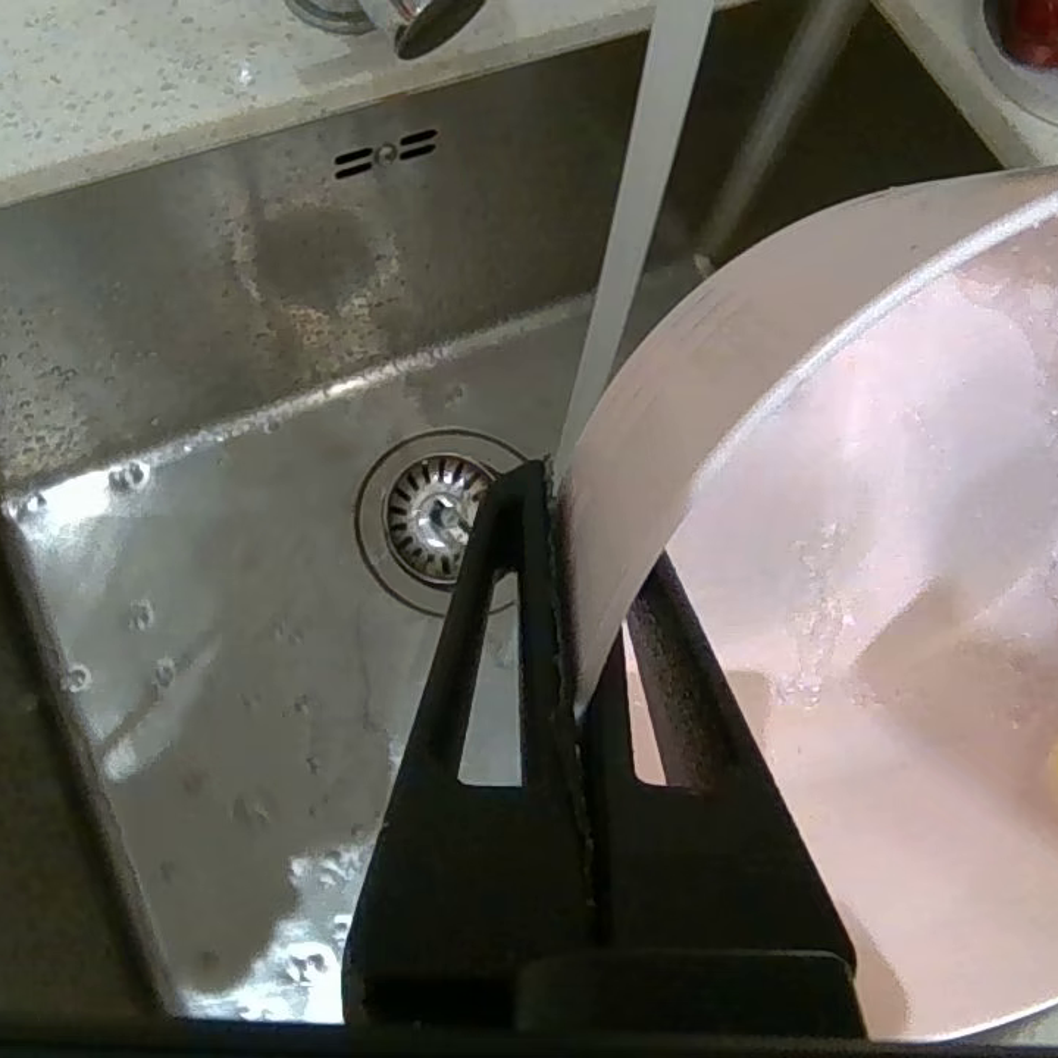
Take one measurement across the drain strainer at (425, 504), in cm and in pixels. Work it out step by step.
Actual span ≈ 10.6 cm
Endpoints: (383, 585), (463, 433)
Span in the image = √((463 - 383)² + (585 - 433)²) = 172 px
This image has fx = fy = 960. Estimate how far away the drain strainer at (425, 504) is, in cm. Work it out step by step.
Depth = focal length · actual span / span in the image = 960 · 10.6 / 172 = 59.2 cm
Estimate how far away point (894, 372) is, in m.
0.16
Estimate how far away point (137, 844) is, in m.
0.49
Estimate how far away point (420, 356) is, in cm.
59.1
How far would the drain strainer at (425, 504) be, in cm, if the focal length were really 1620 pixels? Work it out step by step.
Depth = focal length · actual span / span in the image = 1620 · 10.6 / 172 = 99.8 cm
